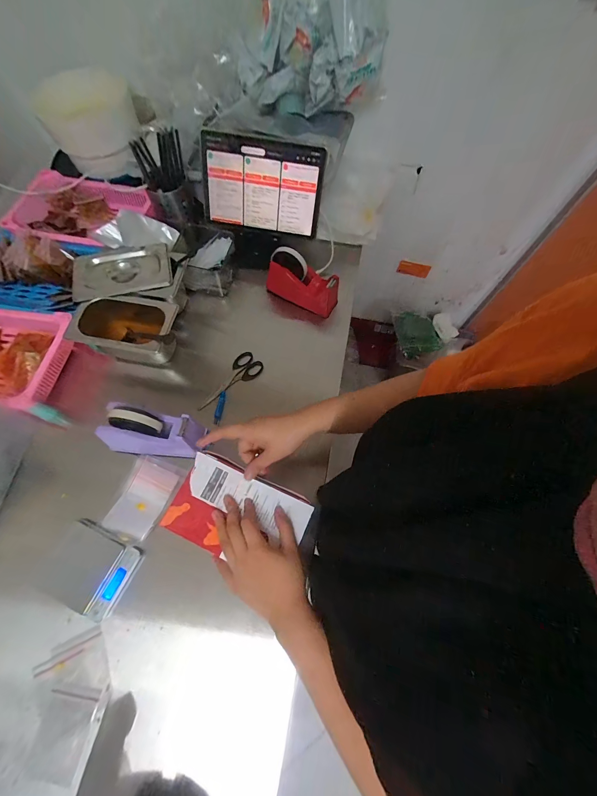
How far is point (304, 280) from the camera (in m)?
0.629
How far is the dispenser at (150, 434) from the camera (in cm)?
51.3
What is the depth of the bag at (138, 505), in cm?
52.0
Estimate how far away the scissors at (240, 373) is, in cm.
61.6
